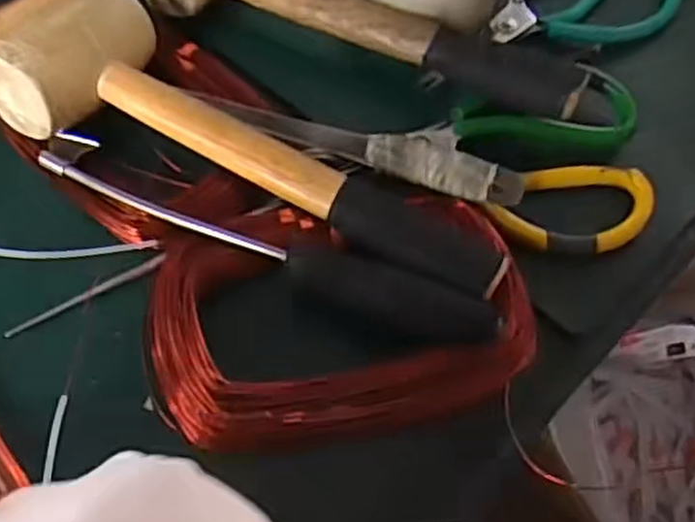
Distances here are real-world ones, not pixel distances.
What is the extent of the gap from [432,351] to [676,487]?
623mm

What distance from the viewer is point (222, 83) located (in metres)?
0.428

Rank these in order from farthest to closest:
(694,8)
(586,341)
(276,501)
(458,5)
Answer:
(694,8)
(458,5)
(586,341)
(276,501)

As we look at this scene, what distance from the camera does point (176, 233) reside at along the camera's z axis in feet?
1.193

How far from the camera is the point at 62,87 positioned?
0.373m

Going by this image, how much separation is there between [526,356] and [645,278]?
8.0 cm

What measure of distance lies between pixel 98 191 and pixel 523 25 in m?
0.270

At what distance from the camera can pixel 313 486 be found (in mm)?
336

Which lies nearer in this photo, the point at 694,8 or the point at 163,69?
the point at 163,69

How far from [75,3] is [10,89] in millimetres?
58

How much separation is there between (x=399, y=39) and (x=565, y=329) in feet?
0.590

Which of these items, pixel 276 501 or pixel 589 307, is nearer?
pixel 276 501

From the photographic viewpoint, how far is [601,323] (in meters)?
0.378

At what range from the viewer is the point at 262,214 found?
386 mm

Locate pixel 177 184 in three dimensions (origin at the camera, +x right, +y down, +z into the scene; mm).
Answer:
(-92, -41, 390)

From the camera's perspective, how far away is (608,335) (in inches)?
14.93

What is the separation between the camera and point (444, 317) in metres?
0.350

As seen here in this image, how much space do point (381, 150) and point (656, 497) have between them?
632 mm

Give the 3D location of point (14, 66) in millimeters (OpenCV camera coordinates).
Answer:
(-168, -98, 357)

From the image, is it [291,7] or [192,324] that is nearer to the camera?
[192,324]

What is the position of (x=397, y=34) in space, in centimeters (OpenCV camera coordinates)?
(2.7, -12.5, 41.6)

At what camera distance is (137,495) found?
0.576ft

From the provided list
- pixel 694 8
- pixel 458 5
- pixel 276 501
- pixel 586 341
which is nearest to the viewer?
pixel 276 501
